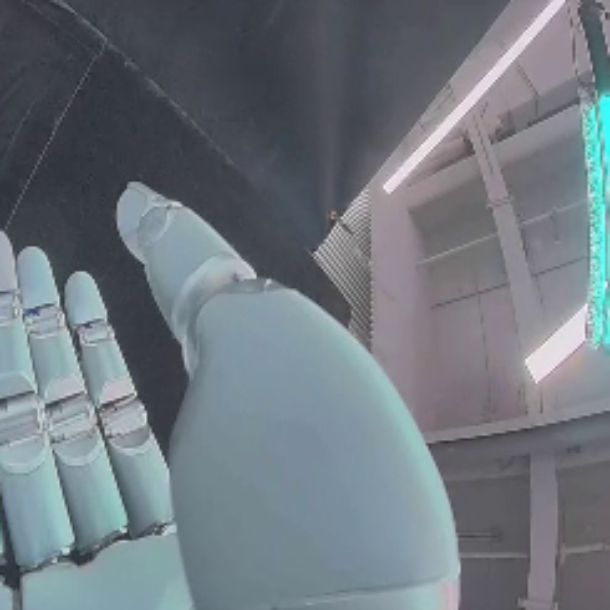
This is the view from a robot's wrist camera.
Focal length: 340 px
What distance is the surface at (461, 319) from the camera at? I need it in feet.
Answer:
About 8.9 ft.
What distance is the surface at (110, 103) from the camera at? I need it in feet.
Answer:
About 2.3 ft.
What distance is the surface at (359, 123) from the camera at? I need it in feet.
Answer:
About 4.0 ft.
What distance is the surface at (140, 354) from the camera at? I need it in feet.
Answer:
About 2.3 ft.
